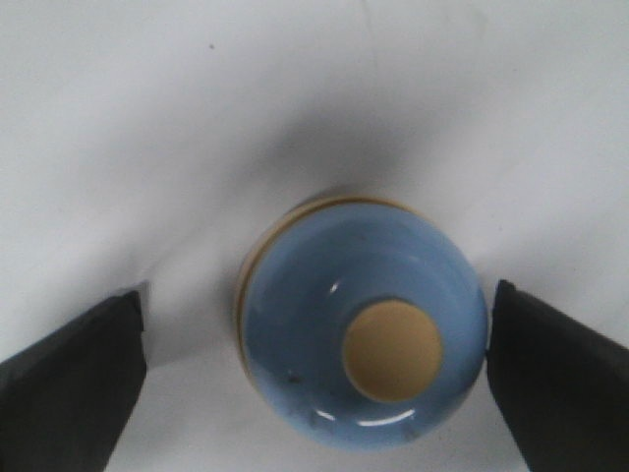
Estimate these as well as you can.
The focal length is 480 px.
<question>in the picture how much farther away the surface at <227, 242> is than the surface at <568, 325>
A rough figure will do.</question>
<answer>around 51 mm</answer>
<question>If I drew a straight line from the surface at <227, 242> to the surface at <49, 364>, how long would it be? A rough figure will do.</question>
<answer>around 62 mm</answer>
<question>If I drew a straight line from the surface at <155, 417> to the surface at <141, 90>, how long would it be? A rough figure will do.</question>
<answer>around 87 mm</answer>
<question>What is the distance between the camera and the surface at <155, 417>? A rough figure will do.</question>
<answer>around 129 mm</answer>
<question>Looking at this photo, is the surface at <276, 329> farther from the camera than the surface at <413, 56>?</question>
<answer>no</answer>
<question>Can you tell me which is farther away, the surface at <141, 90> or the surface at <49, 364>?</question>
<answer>the surface at <141, 90></answer>
